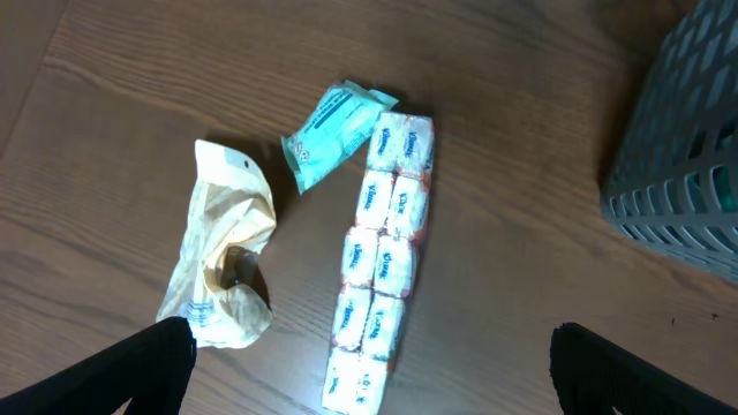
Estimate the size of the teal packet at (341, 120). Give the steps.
Real size ≈ 11.4 cm
Edge pixels: (293, 172), (370, 90)
Apparent size = sqrt((370 - 293)^2 + (172 - 90)^2) = 112 px
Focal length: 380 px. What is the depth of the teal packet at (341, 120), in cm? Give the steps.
Distance = focal length * real size / apparent size = 380 * 11.4 / 112 = 38.7 cm
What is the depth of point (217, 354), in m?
0.407
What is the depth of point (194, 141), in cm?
43.3
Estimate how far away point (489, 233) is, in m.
0.390
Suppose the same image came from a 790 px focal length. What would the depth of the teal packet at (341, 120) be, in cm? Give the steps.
Distance = focal length * real size / apparent size = 790 * 11.4 / 112 = 80.4 cm
